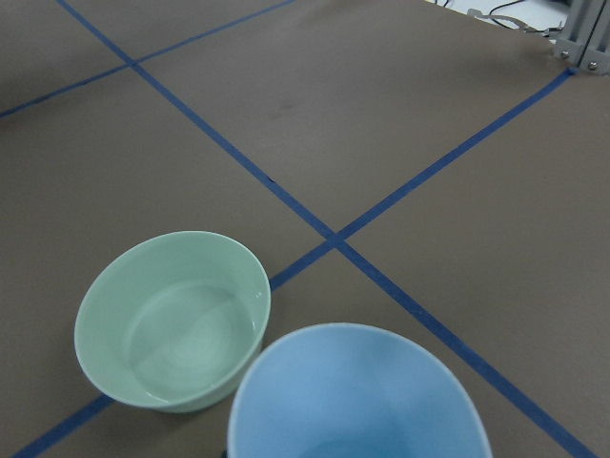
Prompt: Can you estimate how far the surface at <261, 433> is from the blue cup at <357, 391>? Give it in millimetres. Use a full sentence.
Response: The actual distance between the blue cup at <357, 391> and the surface at <261, 433> is close to 43mm.

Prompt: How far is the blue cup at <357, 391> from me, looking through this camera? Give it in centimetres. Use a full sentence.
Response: In this image, the depth of the blue cup at <357, 391> is roughly 18.0cm.

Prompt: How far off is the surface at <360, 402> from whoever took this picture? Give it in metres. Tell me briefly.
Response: The surface at <360, 402> sits 0.181m from the camera.

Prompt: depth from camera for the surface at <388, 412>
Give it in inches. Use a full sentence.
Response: In this image, the depth of the surface at <388, 412> is roughly 7.1in.

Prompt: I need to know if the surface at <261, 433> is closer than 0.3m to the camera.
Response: yes

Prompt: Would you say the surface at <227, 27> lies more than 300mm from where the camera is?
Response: yes

